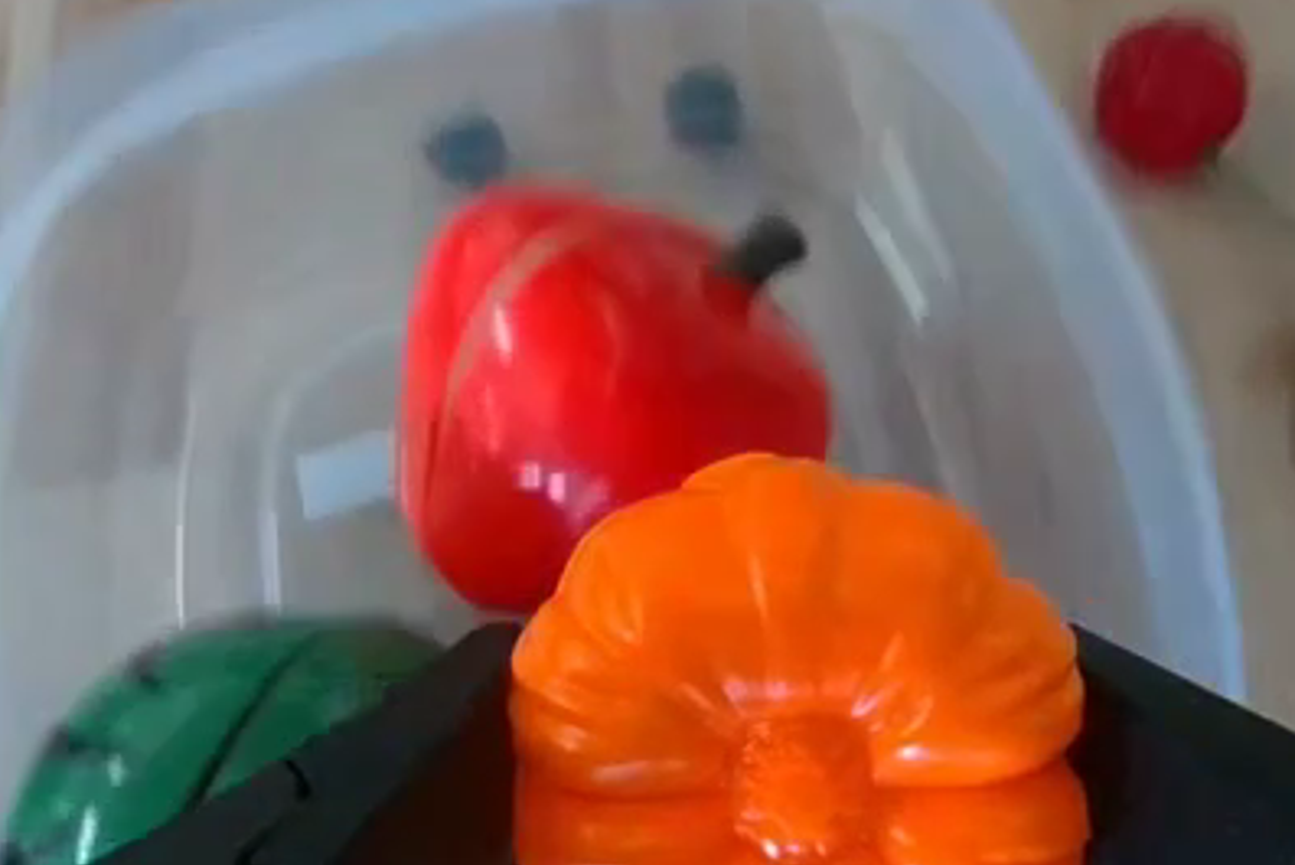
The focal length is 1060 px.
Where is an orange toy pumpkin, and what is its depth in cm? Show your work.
Location: (800, 830)
Endpoints: (524, 765), (1062, 751)
Size in pixels = sqrt((1062 - 524)^2 + (765 - 751)^2) = 538 px
Actual size: about 4.4 cm
Depth = focal length * actual size / size in pixels = 1060 * 4.4 / 538 = 8.7 cm
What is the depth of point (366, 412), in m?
0.188
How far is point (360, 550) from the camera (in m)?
0.180
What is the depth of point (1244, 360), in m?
0.174
